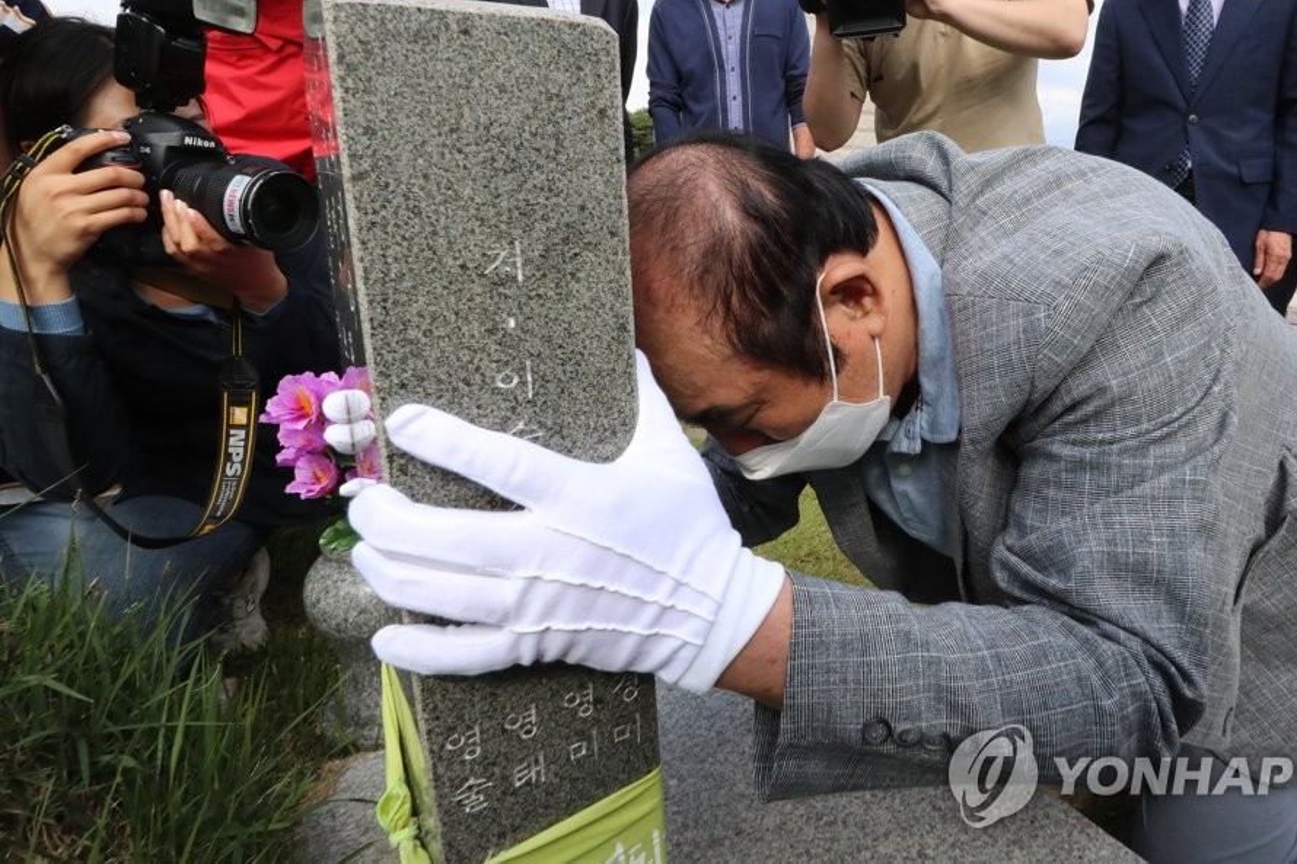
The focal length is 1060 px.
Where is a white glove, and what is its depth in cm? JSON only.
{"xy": [563, 555], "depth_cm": 55.5}
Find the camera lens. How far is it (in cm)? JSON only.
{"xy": [249, 200], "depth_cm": 73.4}
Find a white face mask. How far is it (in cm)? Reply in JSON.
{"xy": [825, 430], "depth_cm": 73.0}
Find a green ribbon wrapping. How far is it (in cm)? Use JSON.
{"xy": [394, 774], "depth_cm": 66.3}
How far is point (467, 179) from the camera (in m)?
0.543
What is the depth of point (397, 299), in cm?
53.2
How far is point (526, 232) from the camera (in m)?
0.563
